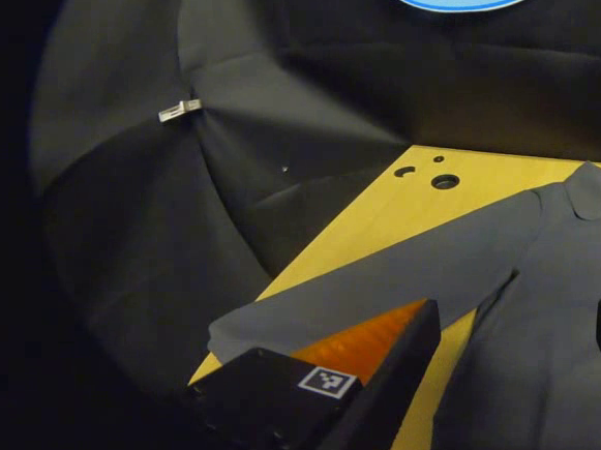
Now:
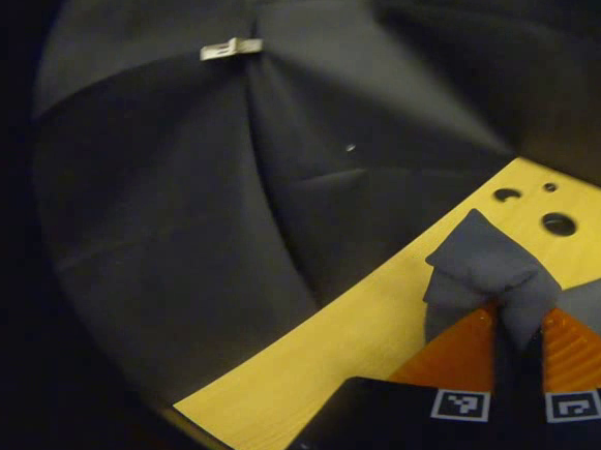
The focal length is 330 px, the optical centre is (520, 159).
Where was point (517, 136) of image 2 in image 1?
[406, 128]
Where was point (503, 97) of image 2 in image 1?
[380, 100]
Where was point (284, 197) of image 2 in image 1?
[246, 219]
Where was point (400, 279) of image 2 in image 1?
[338, 242]
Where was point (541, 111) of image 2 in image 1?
[409, 102]
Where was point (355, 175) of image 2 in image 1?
[294, 189]
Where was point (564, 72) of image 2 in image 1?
[412, 70]
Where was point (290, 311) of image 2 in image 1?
hidden
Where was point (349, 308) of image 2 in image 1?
[306, 269]
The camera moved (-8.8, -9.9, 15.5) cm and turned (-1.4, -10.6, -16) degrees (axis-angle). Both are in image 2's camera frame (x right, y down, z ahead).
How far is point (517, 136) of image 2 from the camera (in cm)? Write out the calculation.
Match in image 1: (406, 128)
Lens distortion: too large to triangulate
Depth ~ 53.9 cm
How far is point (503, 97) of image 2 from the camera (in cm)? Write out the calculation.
Match in image 1: (380, 100)
Lens distortion: too large to triangulate
Depth ~ 48.9 cm
